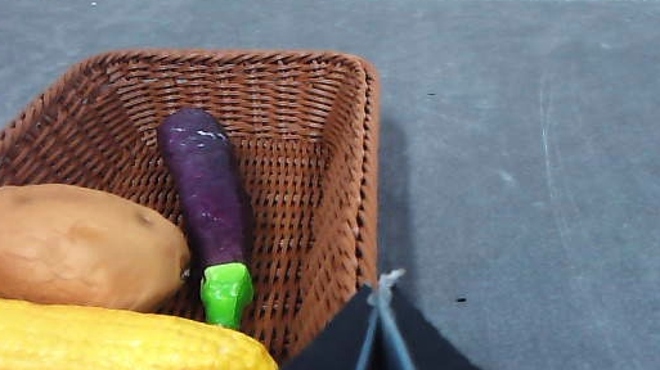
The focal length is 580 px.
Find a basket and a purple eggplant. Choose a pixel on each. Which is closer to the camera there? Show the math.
Basket: pixel (313, 109), depth ≈ 39.8 cm
Purple eggplant: pixel (207, 193), depth ≈ 28.6 cm
Comparison: 28.6 < 39.8
Closer: purple eggplant
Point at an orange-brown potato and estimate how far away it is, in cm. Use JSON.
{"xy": [67, 247], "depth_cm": 22.4}
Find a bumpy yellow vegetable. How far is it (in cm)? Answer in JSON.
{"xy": [106, 357], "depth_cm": 19.8}
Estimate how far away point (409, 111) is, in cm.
47.0
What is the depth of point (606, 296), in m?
0.299
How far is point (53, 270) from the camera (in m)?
0.221
